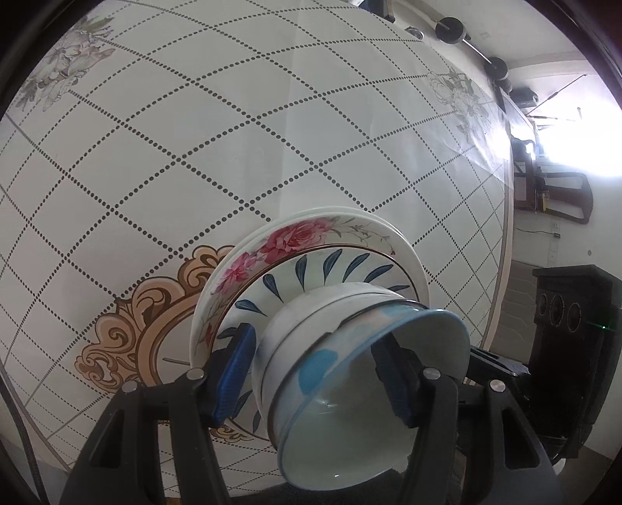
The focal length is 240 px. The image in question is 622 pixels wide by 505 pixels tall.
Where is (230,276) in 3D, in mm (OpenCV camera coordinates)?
(-45, 7, 128)

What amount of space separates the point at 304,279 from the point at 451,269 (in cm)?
21.1

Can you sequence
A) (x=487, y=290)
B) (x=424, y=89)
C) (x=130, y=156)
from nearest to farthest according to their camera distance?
1. (x=130, y=156)
2. (x=424, y=89)
3. (x=487, y=290)

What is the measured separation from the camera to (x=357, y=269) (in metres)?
0.163

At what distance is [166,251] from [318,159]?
0.133 m

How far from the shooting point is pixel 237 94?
138mm

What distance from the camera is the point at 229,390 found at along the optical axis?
76 mm

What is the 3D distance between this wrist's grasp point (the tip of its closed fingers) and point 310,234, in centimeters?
5.4

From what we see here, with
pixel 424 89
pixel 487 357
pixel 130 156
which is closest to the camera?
pixel 130 156

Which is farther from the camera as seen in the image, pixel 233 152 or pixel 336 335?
pixel 233 152

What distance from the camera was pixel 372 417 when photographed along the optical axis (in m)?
0.121

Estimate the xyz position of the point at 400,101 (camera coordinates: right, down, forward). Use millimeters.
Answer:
(90, -166, 191)

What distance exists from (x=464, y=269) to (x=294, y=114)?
0.279 meters

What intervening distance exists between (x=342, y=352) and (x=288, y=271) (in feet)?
0.251

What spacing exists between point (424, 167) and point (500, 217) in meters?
0.220

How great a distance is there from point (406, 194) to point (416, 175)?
0.026 meters

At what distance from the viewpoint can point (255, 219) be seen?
0.165 meters

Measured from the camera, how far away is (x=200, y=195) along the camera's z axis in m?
0.146

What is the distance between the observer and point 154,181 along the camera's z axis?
5.16 inches

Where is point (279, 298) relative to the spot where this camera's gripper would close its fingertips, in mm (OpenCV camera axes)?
(-21, -13, 20)

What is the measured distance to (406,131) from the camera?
0.655 ft

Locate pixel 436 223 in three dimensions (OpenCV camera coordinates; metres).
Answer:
(0.138, -0.045, 0.237)

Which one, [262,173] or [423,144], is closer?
[262,173]

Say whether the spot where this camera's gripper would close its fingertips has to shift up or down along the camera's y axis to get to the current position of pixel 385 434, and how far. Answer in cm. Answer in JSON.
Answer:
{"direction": "down", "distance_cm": 6.7}

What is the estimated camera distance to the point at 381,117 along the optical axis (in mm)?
186

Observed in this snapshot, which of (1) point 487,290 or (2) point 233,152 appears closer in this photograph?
(2) point 233,152

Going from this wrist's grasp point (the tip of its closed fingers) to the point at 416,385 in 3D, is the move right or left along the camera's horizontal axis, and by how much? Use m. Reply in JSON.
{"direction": "right", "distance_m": 0.037}
